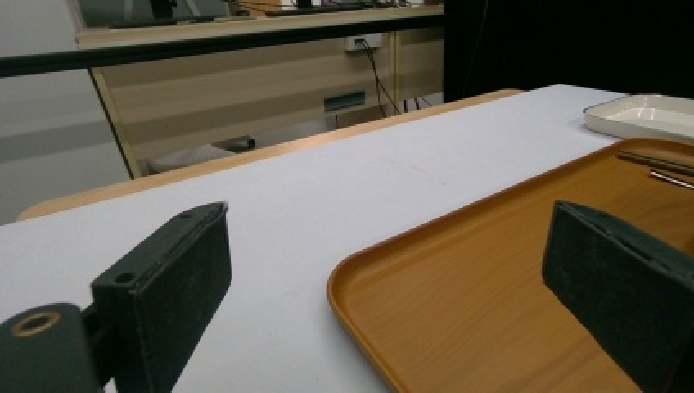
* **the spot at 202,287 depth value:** 0.079 metres
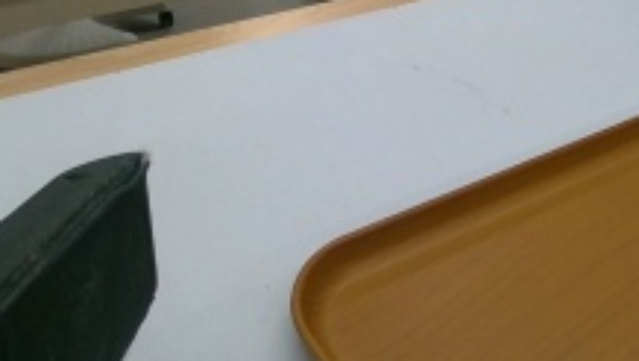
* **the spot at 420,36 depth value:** 0.409 metres
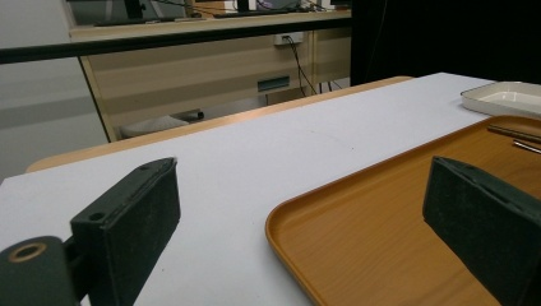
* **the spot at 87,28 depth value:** 1.111 metres
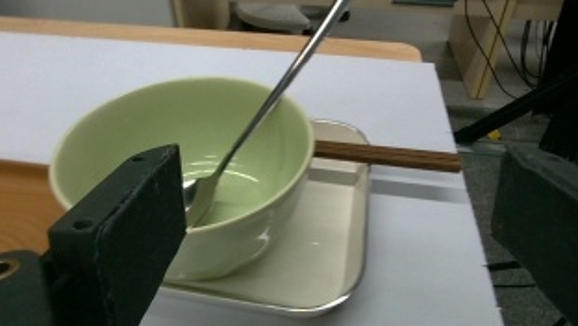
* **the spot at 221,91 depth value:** 0.238 metres
